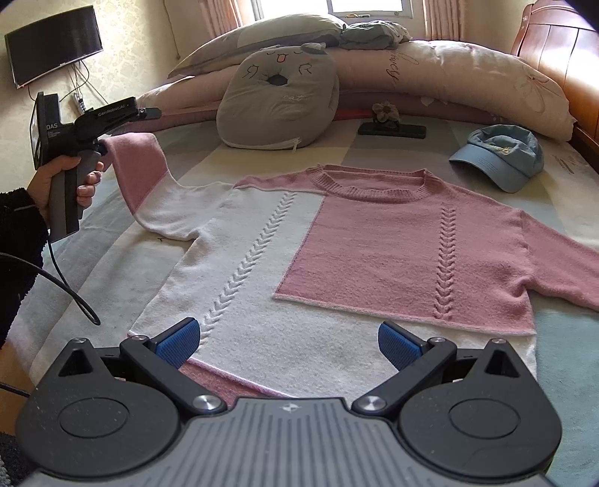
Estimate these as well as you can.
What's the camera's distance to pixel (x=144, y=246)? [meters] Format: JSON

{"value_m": 0.421}

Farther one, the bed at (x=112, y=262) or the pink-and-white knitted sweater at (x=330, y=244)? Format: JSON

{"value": "bed"}

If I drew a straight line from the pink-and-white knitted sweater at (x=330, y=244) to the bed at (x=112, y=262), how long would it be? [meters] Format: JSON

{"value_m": 0.358}

